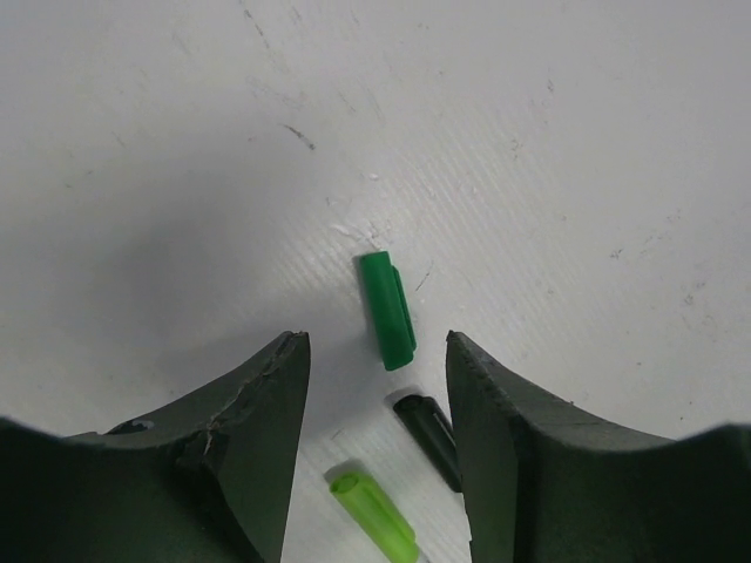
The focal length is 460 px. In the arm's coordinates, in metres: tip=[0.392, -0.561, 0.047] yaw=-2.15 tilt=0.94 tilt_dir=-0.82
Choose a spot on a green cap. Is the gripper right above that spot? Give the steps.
Green cap: at (356, 489)
Spot straight below the gripper: (362, 337)
Error right in the picture ≈ -0.004 m
Error up in the picture ≈ -0.051 m
Picture right, in the arm's axes = (cos(yaw), sin(yaw)) = (cos(-2.15), sin(-2.15)) = (-0.547, -0.837)
Picture up, in the arm's axes = (-sin(yaw), cos(yaw)) = (0.837, -0.547)
Move = error right × picture right + error up × picture up = -0.004 × (-0.547, -0.837) + (-0.051) × (0.837, -0.547) = (-0.040, 0.031) m
Target = tip + move = (0.392, -0.561) + (-0.040, 0.031) = (0.352, -0.530) m
Distance to move = √((-0.040)² + 0.031²) = 0.051 m
Lined up (within 0.02 m)? 0.051 ≥ 0.02, so no
